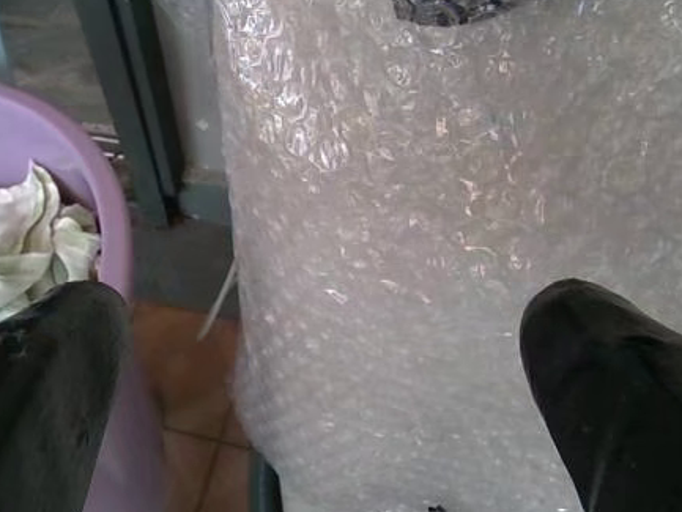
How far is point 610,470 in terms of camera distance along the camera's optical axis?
7.8 cm

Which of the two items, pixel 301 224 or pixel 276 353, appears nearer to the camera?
pixel 301 224

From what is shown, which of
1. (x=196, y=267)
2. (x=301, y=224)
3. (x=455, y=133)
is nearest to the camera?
(x=455, y=133)

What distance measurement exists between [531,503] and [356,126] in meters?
0.16

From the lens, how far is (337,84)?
0.16 m

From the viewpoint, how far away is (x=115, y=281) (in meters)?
0.27

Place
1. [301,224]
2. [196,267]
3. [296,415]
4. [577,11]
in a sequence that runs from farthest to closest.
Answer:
[196,267] > [296,415] > [301,224] > [577,11]

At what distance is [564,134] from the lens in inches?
5.88

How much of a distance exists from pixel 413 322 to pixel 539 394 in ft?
0.35

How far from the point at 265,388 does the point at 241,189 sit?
10.6 centimetres

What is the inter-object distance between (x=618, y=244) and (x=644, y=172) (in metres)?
0.02

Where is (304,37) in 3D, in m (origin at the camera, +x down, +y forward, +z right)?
(-0.054, 0.161, -0.009)

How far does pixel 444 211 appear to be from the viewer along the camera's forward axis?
0.17 meters

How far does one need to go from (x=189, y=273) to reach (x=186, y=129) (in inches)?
8.52

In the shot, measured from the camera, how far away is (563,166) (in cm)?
15.4

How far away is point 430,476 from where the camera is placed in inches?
10.21

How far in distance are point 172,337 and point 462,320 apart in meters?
0.78

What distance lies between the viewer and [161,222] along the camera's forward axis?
1.03 m

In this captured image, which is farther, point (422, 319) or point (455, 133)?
point (422, 319)

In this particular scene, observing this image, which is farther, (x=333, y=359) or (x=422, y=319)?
(x=333, y=359)

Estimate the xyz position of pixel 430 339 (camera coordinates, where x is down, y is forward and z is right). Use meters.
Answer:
(0.027, 0.207, 0.028)

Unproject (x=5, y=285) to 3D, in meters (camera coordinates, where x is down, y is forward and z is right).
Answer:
(0.014, 0.297, -0.162)

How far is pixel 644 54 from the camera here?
0.14 meters
